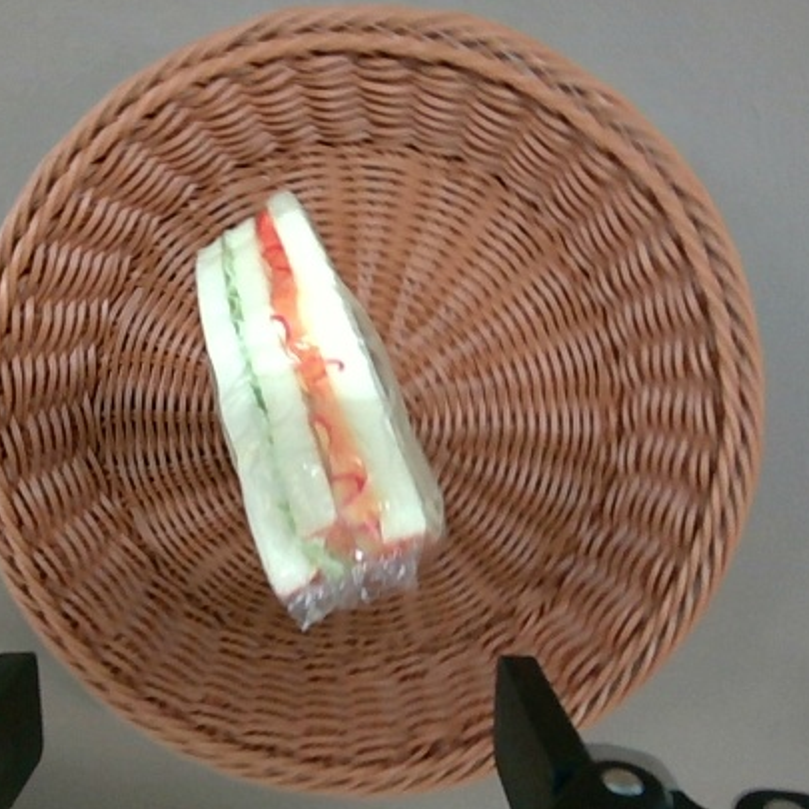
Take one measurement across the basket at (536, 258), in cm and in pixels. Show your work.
True span ~ 29.0 cm
Opposite edges: (0, 572), (722, 223)
Span in the image = sqrt((722 - 0)**2 + (572 - 223)**2) = 802 px
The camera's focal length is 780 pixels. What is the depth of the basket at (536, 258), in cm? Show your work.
Distance = focal length * true span / span in the image = 780 * 29.0 / 802 = 28.2 cm
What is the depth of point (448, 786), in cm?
30.3
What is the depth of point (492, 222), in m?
0.308
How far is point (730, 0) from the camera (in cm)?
30.4
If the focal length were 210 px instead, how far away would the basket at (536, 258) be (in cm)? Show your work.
Distance = focal length * true span / span in the image = 210 * 29.0 / 802 = 7.6 cm
